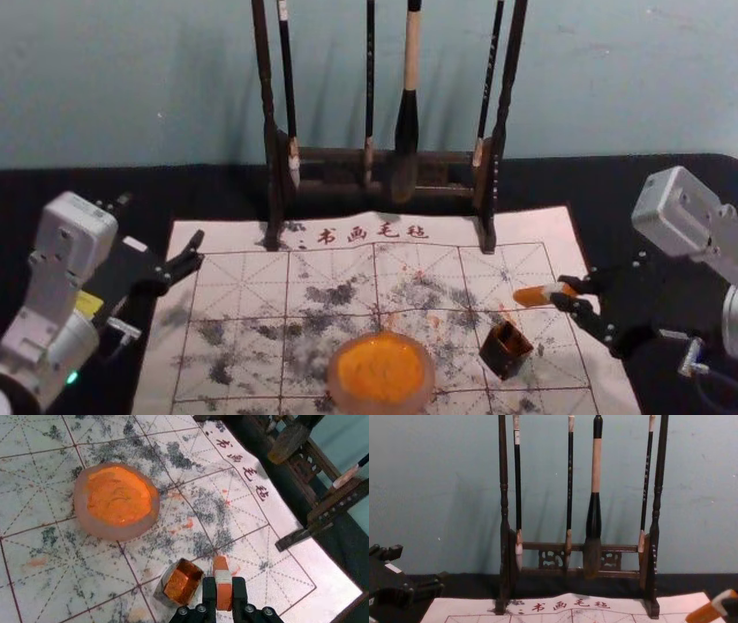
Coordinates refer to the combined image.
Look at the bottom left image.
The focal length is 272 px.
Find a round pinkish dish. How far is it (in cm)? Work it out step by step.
Position in the image: (110, 532)
Edge pixels: (74, 501), (159, 501)
Span in the image = 159 - 74 = 85 px
Real span: about 9.2 cm
Depth = focal length * real span / span in the image = 272 * 9.2 / 85 = 29.4 cm
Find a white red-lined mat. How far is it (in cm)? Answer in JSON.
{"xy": [336, 592], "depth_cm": 34.4}
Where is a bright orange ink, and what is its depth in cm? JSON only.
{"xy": [115, 496], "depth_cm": 30.7}
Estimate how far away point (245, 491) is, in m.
0.390
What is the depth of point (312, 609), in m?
0.321
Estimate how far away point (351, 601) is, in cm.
34.1
